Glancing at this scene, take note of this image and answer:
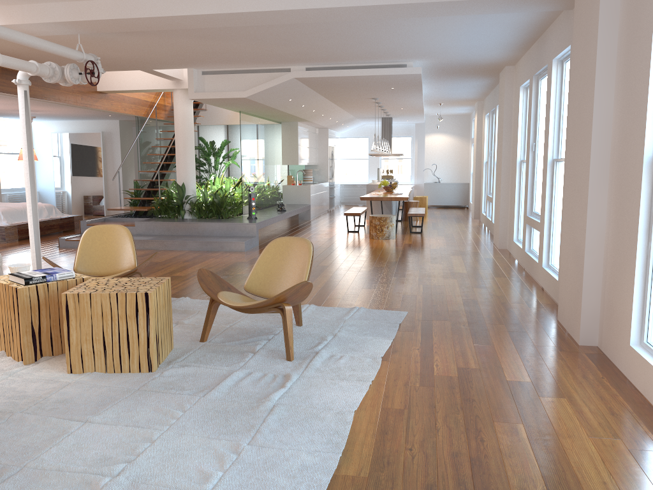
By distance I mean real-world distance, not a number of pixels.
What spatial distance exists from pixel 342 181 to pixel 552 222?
41.5 ft

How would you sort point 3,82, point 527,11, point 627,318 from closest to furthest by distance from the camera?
point 627,318
point 527,11
point 3,82

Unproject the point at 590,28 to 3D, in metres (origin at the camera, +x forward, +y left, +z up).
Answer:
(3.95, -1.84, 1.51)

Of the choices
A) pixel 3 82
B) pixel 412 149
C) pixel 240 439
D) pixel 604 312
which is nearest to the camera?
pixel 240 439

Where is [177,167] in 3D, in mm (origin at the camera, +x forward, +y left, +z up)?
(9826, 2587, 1346)

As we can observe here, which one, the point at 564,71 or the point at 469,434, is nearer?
the point at 469,434

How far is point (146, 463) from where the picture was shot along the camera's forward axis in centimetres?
247

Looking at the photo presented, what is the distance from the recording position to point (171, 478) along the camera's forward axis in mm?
2350

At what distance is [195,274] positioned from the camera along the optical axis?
22.1ft

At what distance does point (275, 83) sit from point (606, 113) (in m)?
5.27

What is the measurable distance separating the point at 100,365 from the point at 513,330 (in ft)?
9.87

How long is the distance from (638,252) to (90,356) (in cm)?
338

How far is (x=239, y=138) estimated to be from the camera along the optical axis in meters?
14.0

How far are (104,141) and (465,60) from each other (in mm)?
9090

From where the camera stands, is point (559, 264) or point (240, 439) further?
point (559, 264)

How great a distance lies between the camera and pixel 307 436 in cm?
271

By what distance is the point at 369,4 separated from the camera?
4785mm

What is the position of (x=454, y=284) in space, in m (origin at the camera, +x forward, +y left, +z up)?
(6.11, -1.38, -0.43)

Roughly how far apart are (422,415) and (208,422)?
110 cm

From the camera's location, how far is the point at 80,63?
7.90 metres

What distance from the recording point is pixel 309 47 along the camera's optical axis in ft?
22.6

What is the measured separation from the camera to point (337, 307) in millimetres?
5183

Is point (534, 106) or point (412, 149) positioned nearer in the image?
point (534, 106)
